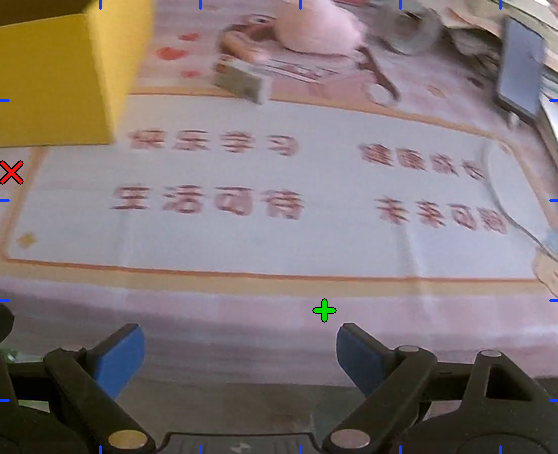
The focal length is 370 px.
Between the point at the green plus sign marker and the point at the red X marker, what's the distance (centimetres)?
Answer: 26.6 cm.
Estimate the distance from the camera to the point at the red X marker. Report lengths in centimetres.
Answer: 25.3 cm.
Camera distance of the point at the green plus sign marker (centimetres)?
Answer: 23.3 cm.
